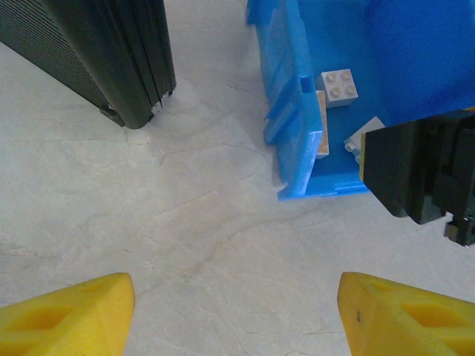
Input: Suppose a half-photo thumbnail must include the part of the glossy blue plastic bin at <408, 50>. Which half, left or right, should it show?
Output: right
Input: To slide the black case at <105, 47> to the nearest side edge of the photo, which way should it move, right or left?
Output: left
